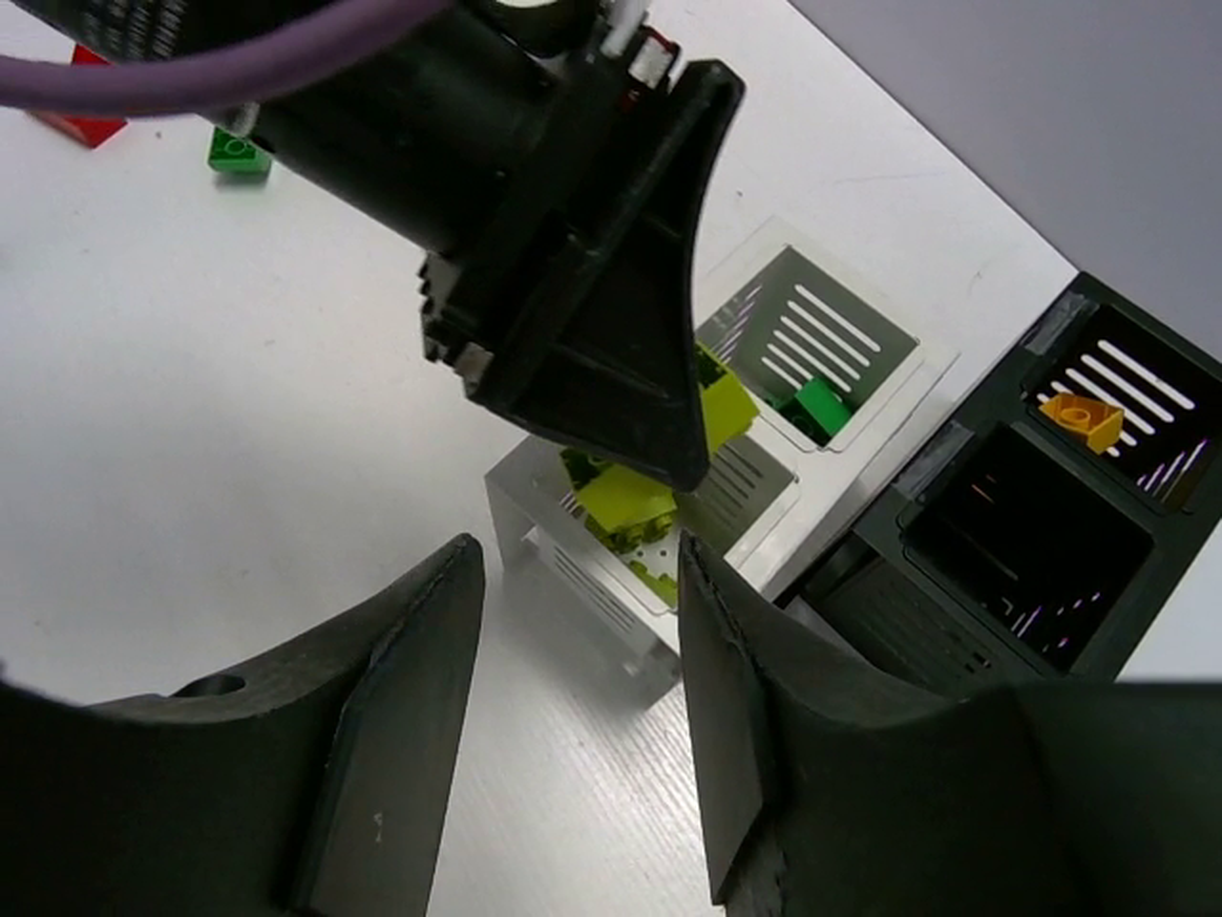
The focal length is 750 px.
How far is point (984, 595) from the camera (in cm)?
39.6
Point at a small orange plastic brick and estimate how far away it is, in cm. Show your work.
Pixel: (1096, 421)
Endpoints: (1060, 394), (1117, 438)
Size in pixels = √((1117 − 1060)² + (438 − 394)²) = 72 px
Real size ≈ 3.6 cm
Depth = focal length × real size ÷ size in pixels = 750 × 3.6 ÷ 72 = 37.5 cm
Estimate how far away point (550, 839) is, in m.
0.354
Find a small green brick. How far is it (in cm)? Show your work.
Pixel: (235, 157)
Endpoints: (213, 147), (268, 173)
Size in pixels = √((268 − 213)² + (173 − 147)²) = 61 px
Real size ≈ 3.8 cm
Depth = focal length × real size ÷ size in pixels = 750 × 3.8 ÷ 61 = 46.7 cm
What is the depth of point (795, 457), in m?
0.301
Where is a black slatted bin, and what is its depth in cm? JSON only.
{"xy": [1020, 554], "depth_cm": 36.1}
